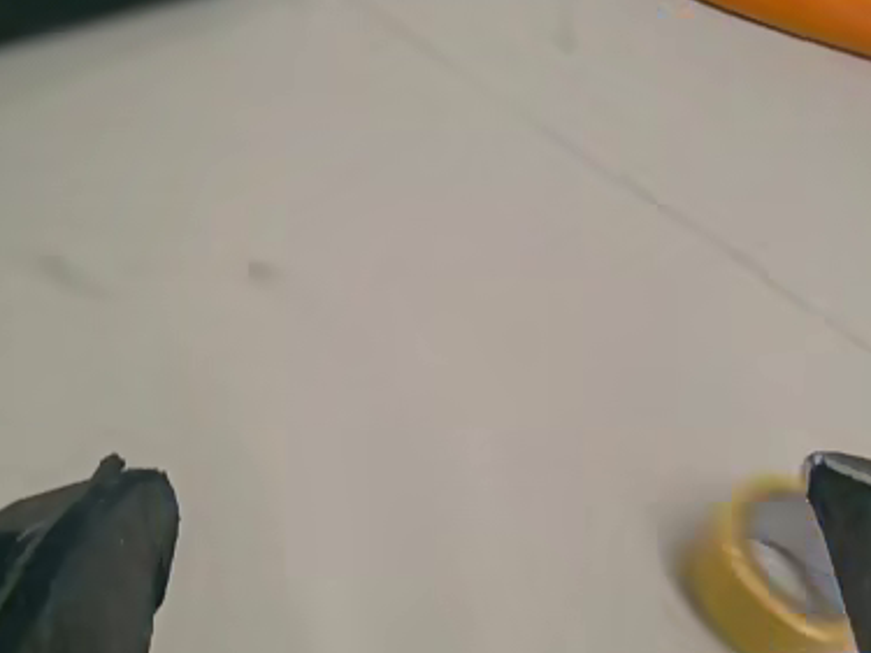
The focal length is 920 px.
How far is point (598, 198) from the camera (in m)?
0.331
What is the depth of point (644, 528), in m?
0.237
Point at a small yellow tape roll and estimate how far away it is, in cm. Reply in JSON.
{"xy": [783, 628], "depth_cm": 20.6}
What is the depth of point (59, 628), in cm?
6.8
